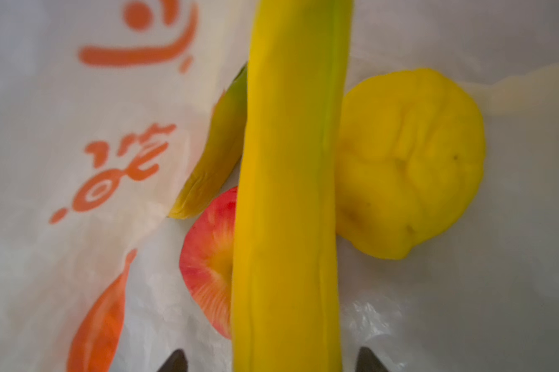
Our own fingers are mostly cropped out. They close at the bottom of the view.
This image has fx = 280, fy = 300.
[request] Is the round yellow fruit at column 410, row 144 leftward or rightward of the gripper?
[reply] right
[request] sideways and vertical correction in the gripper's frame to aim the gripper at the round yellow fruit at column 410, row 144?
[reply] right 56 millimetres, up 57 millimetres
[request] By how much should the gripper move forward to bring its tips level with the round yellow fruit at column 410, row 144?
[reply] 46 millimetres
